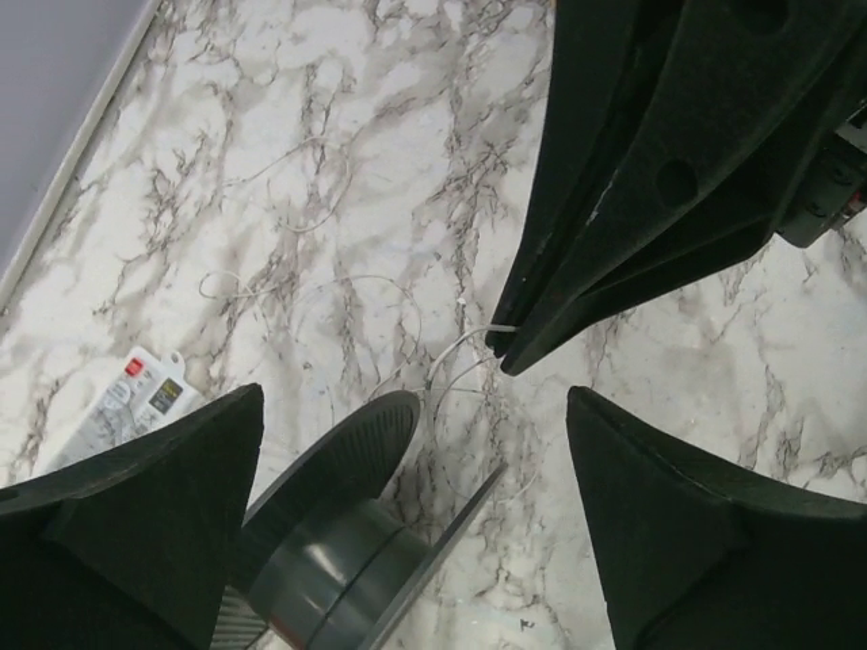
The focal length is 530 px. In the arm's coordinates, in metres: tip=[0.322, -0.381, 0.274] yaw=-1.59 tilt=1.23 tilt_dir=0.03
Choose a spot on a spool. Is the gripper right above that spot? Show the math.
Spool: at (329, 569)
Where the gripper would land: (474, 477)
Error right in the picture ≈ -0.060 m
Error up in the picture ≈ -0.052 m
Picture right, in the arm's axes = (cos(yaw), sin(yaw)) = (cos(-1.59), sin(-1.59)) = (-0.019, -1.000)
Picture up, in the arm's axes = (-sin(yaw), cos(yaw)) = (1.000, -0.019)
Move = error right × picture right + error up × picture up = -0.060 × (-0.019, -1.000) + (-0.052) × (1.000, -0.019) = (-0.051, 0.061) m
New position = tip + move = (0.322, -0.381) + (-0.051, 0.061) = (0.271, -0.320) m
Length of the move = √((-0.051)² + 0.061²) = 0.080 m
Lined up (within 0.02 m)? 0.080 ≥ 0.02, so no
